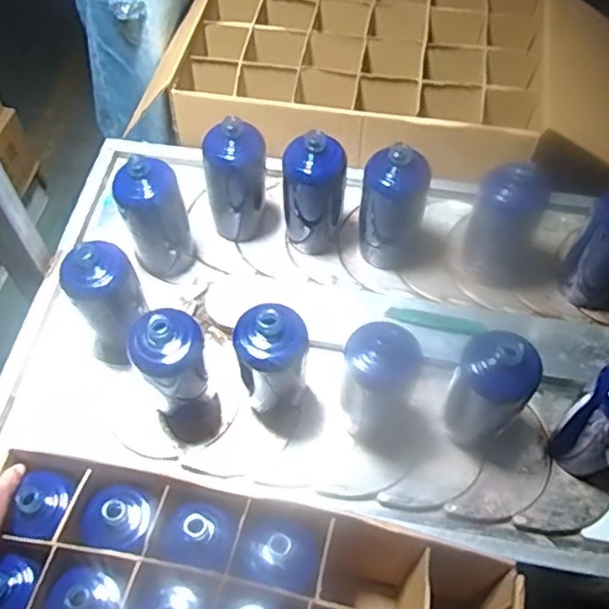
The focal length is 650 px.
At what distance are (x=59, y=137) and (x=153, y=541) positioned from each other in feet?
5.598

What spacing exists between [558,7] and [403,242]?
478 mm

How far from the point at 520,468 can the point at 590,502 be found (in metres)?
0.081

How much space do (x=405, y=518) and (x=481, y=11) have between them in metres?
0.801

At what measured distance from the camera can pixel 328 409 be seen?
32.21 inches

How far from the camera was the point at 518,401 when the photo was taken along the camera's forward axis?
2.265ft

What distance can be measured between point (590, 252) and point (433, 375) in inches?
9.53

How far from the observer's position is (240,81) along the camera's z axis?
3.281 ft

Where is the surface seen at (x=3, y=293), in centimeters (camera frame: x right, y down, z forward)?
(-77.4, -2.9, 163.6)

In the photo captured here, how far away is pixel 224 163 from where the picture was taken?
2.776 feet

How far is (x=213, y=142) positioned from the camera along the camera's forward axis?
32.86 inches

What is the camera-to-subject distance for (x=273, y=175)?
94.2 cm

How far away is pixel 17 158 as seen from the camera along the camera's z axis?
158.8 centimetres

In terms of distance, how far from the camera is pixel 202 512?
2.130 feet

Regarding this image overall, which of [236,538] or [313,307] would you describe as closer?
[236,538]

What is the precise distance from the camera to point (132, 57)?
120.2 cm

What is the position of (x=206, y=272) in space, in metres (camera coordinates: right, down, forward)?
(-0.139, -0.045, 0.915)

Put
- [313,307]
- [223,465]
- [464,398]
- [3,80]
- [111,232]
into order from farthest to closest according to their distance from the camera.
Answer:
[3,80] > [111,232] > [313,307] > [223,465] > [464,398]

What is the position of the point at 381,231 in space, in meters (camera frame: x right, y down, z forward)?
(0.103, -0.098, 0.885)

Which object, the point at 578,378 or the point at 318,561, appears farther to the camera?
the point at 578,378

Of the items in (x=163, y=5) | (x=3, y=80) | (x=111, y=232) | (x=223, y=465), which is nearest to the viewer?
(x=223, y=465)

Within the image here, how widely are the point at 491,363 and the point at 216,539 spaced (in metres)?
0.332

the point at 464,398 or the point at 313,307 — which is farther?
the point at 313,307
